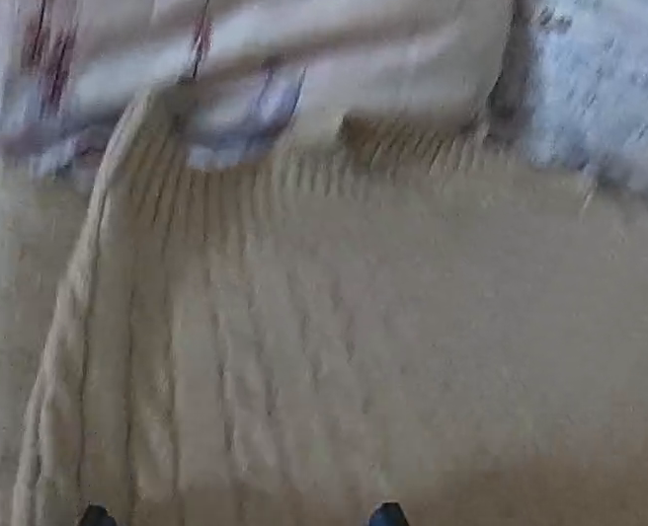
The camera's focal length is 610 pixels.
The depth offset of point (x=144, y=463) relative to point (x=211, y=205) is -3.5 inches.
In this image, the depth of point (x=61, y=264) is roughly 7.1 inches.
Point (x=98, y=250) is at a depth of 6.5 inches.
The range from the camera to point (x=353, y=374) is 6.8 inches.
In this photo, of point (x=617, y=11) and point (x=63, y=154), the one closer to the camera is point (x=63, y=154).
